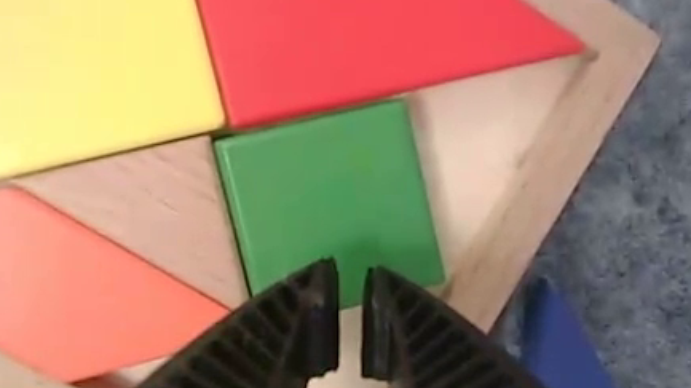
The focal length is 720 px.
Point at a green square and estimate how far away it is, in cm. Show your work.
Location: (327, 192)
Endpoints: (235, 233), (425, 190)
Size in the image = √((425 - 235)² + (233 - 190)²) = 195 px
True size ≈ 3.5 cm
Depth = focal length × true size / size in the image = 720 × 3.5 / 195 = 12.9 cm
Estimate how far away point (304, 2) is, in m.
0.128
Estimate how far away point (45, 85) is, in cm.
12.3
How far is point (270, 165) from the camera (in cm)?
12.8
